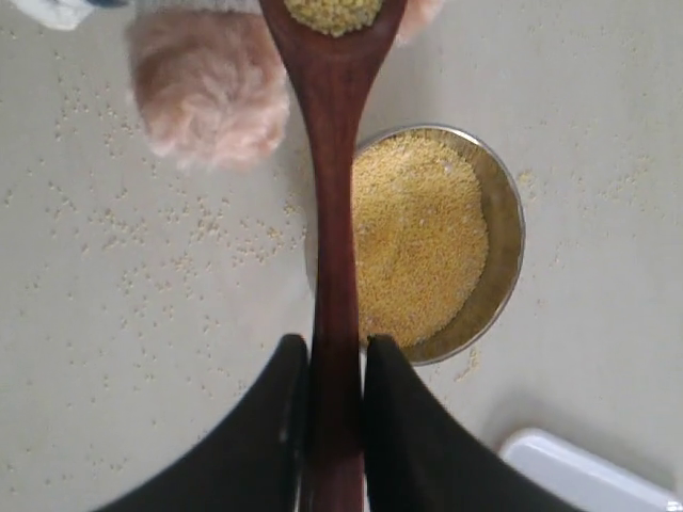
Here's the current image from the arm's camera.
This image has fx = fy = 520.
The point at (x=192, y=218) or the point at (x=654, y=420), which one's closer?
Answer:
point at (x=192, y=218)
So how far away from us is the point at (x=449, y=85) in this picture, in millimetres? Roughly is fine. Number only.
Answer:
367
Is it the case that the point at (x=660, y=467) lies farther from the camera than the point at (x=186, y=349)? Return a boolean.
Answer:
true
Check which of the point at (x=294, y=398) and the point at (x=434, y=112) is farther from the camera.
Answer:
point at (x=434, y=112)
